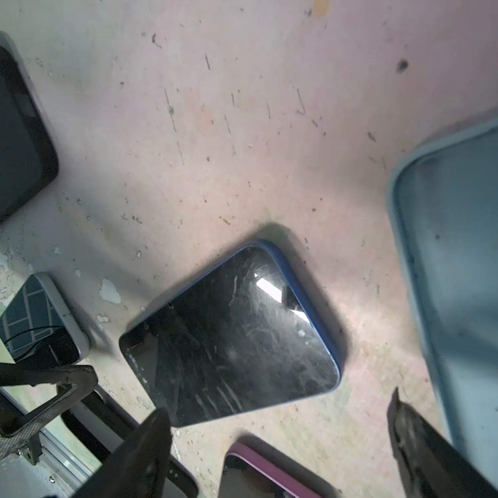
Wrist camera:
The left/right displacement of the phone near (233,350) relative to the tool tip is 2.1 cm to the left.
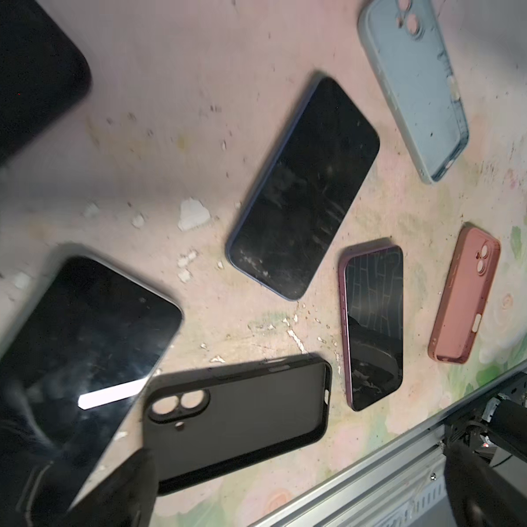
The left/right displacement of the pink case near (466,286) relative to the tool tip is 20.6 cm to the right.
